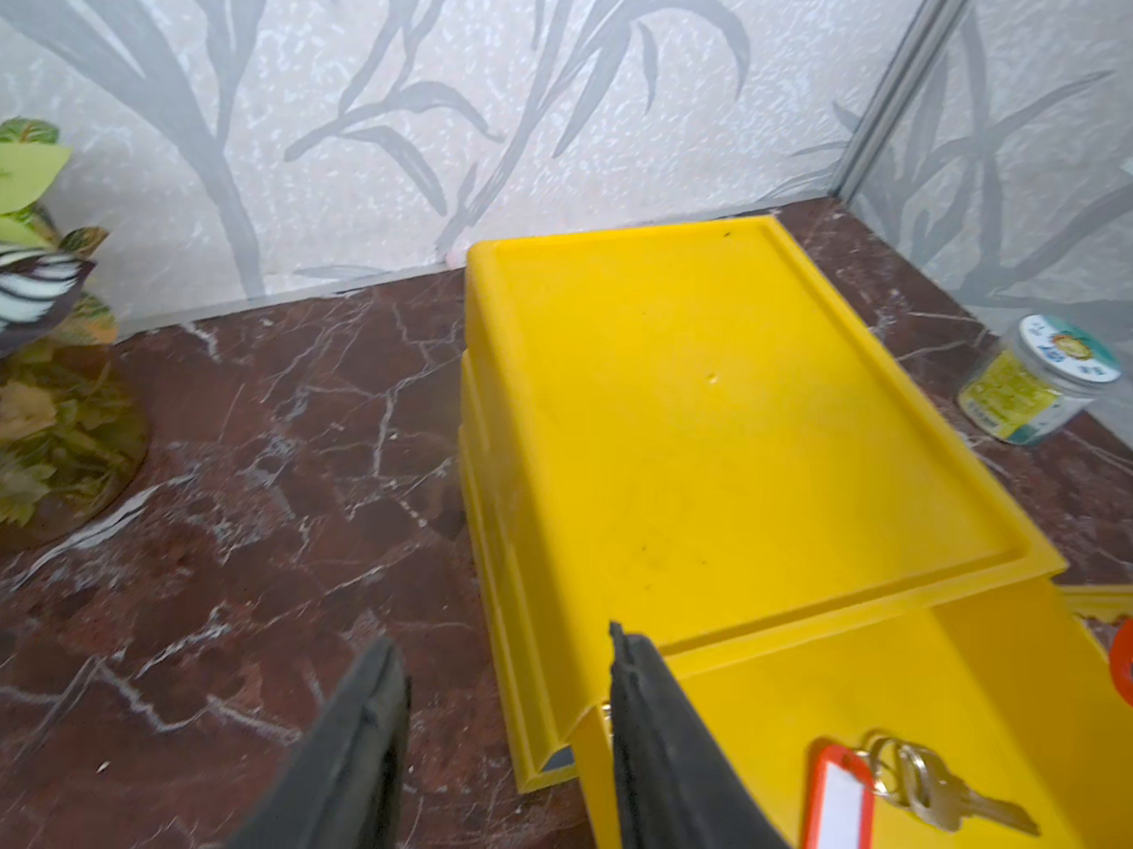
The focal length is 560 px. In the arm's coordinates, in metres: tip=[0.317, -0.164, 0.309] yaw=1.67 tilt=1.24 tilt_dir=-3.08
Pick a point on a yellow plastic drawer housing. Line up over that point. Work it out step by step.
Yellow plastic drawer housing: pixel (722, 487)
Going straight down, the gripper lands at: (458, 846)
Error right in the image ≈ 0.091 m
Error up in the image ≈ 0.083 m
Image right, in the arm's axes = (cos(yaw), sin(yaw)) = (cos(1.67), sin(1.67)) = (-0.099, 0.995)
Image up, in the arm's axes = (-sin(yaw), cos(yaw)) = (-0.995, -0.099)
Move = error right * image right + error up * image up = 0.091 * (-0.099, 0.995) + 0.083 * (-0.995, -0.099) = (-0.092, 0.082) m
Target = tip + move = (0.317, -0.164) + (-0.092, 0.082) = (0.225, -0.082) m
Length of the move = sqrt((-0.092)^2 + 0.082^2) = 0.123 m
Lined up before the move (within 0.02 m)? 0.123 >= 0.02, so no
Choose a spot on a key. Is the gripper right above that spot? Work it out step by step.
Key: pixel (944, 802)
Going straight down, the gripper lands at: (458, 846)
Error right in the image ≈ 0.180 m
Error up in the image ≈ 0.000 m
Image right, in the arm's axes = (cos(yaw), sin(yaw)) = (cos(1.67), sin(1.67)) = (-0.099, 0.995)
Image up, in the arm's axes = (-sin(yaw), cos(yaw)) = (-0.995, -0.099)
Move = error right * image right + error up * image up = 0.180 * (-0.099, 0.995) + 0.000 * (-0.995, -0.099) = (-0.018, 0.179) m
Target = tip + move = (0.317, -0.164) + (-0.018, 0.179) = (0.299, 0.015) m
Length of the move = sqrt((-0.018)^2 + 0.179^2) = 0.180 m
Lined up (within 0.02 m)? 0.180 >= 0.02, so no
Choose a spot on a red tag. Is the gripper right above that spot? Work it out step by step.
Red tag: pixel (844, 781)
Going straight down, the gripper lands at: (458, 846)
Error right in the image ≈ 0.140 m
Error up in the image ≈ 0.006 m
Image right, in the arm's axes = (cos(yaw), sin(yaw)) = (cos(1.67), sin(1.67)) = (-0.099, 0.995)
Image up, in the arm's axes = (-sin(yaw), cos(yaw)) = (-0.995, -0.099)
Move = error right * image right + error up * image up = 0.140 * (-0.099, 0.995) + 0.006 * (-0.995, -0.099) = (-0.020, 0.139) m
Target = tip + move = (0.317, -0.164) + (-0.020, 0.139) = (0.297, -0.025) m
Length of the move = sqrt((-0.020)^2 + 0.139^2) = 0.140 m
Lined up (within 0.02 m)? 0.140 >= 0.02, so no
